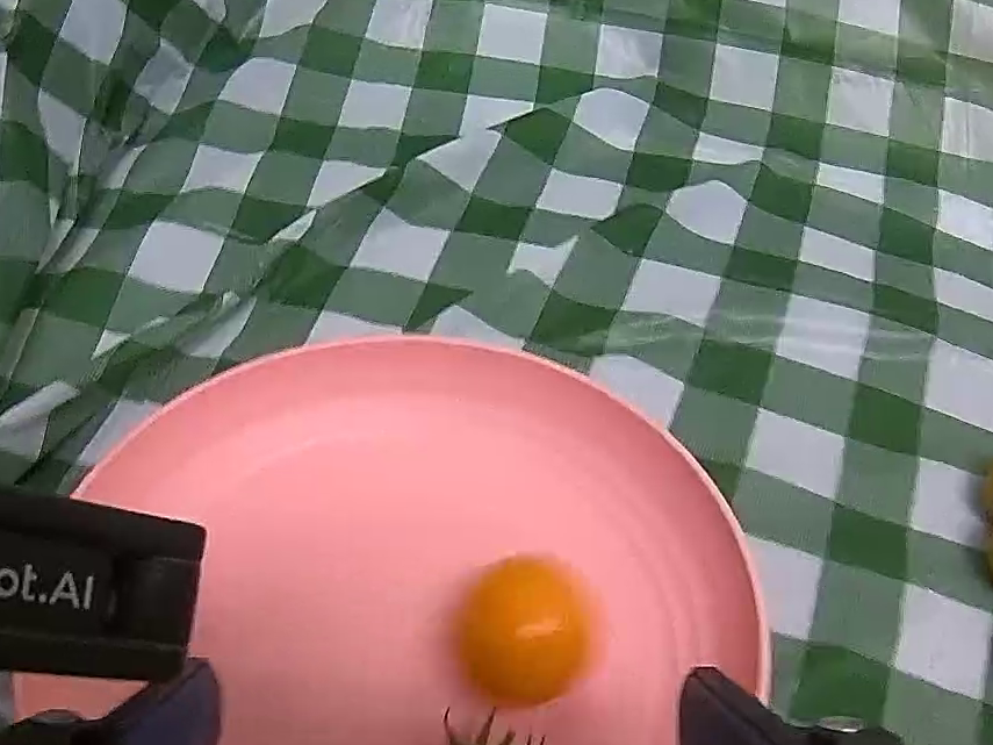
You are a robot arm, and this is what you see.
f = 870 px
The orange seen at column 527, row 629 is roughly 0.035 m across.
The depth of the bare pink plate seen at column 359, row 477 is 0.271 m.
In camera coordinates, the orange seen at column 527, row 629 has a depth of 0.210 m.
